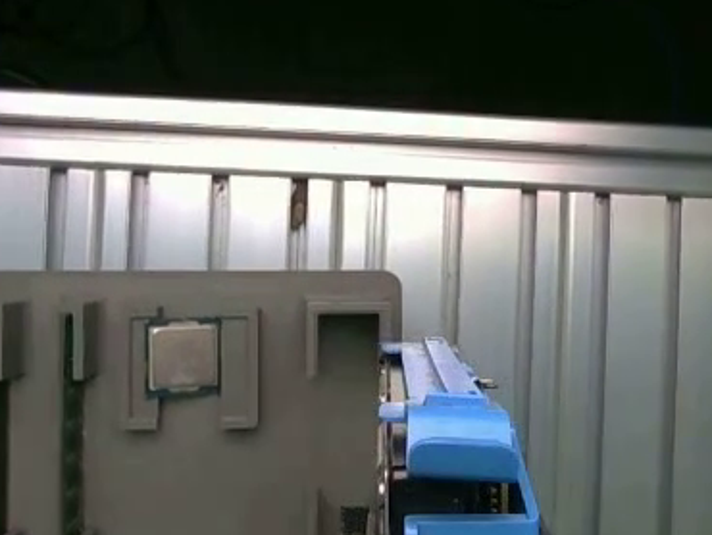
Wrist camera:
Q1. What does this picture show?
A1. It shows a square processor chip held in a grey fixture, with blue plastic parts beside it and a ribbed metal surface behind.

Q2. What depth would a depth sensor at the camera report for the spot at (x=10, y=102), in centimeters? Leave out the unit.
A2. 38.5

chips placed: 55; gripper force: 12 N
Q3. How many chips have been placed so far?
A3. 55 chips have been placed.

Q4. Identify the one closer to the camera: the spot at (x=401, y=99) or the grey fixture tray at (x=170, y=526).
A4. grey fixture tray at (x=170, y=526)

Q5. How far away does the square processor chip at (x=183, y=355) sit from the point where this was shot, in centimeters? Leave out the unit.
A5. 37.2

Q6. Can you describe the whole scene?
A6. A grey plastic fixture with slots and raised brackets fills the lower left, and a square metal-topped chip sits between two of the brackets. Bright blue plastic parts stand at the fixture's right edge. Behind them is a silvery ribbed metal surface, with a dark area along the top.

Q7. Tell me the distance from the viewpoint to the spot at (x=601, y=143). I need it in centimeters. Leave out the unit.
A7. 39.5

